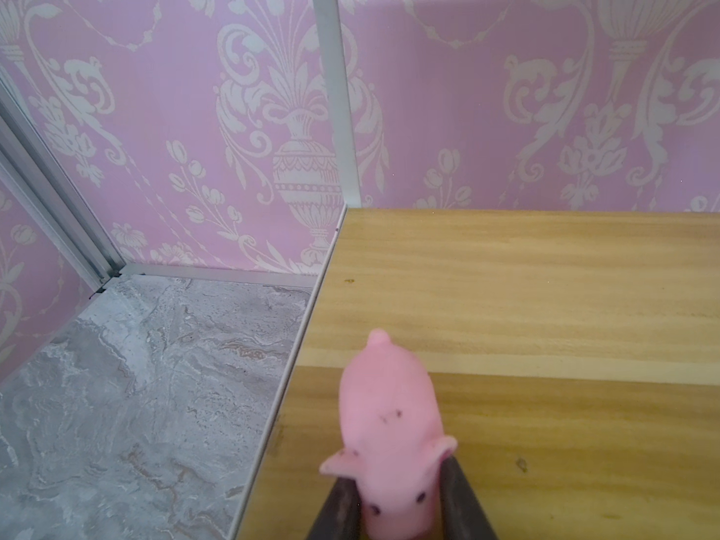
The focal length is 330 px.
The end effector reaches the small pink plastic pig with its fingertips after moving 0.0 inches left, 0.7 inches up and 0.2 inches back.
